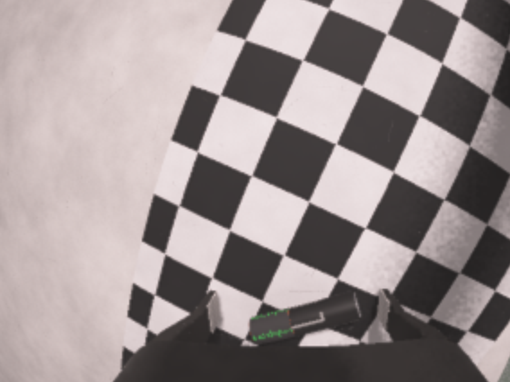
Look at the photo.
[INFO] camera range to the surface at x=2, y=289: 21.8 cm
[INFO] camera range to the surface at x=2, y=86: 16.2 cm
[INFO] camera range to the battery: 16.4 cm
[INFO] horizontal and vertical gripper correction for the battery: 0.4 cm to the right, 0.4 cm down
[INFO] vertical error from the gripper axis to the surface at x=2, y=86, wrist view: 16.8 cm up
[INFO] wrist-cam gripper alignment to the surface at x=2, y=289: 33.2 cm to the left, 3.9 cm down
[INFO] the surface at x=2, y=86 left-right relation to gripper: left
